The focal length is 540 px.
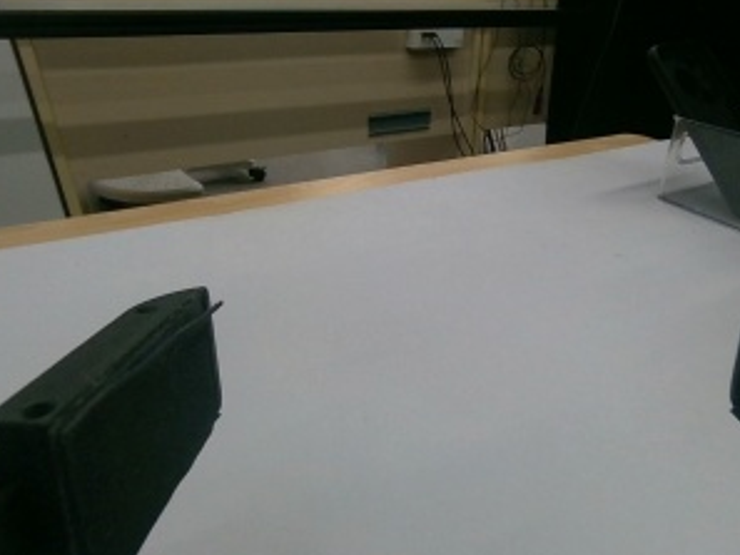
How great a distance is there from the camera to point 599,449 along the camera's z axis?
0.219m

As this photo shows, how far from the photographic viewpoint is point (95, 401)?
0.063m

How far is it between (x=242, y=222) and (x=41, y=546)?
0.376m

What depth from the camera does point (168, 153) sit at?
1430 mm

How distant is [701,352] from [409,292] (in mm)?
165

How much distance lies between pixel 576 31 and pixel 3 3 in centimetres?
130.8

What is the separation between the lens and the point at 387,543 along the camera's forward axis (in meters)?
0.187

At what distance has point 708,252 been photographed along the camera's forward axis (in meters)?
0.372

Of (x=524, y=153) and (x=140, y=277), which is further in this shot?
(x=524, y=153)

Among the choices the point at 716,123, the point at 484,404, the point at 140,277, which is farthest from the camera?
the point at 716,123

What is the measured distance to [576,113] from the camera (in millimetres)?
1504

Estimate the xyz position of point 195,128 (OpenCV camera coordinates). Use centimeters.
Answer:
(-44.3, -38.3, 142.5)

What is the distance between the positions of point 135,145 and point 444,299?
127.9 cm

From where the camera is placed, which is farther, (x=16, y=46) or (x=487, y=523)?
(x=16, y=46)

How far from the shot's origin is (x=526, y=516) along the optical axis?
0.632ft

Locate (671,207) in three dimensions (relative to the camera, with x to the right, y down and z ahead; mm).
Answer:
(262, -61, 447)

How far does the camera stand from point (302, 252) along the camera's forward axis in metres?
0.380
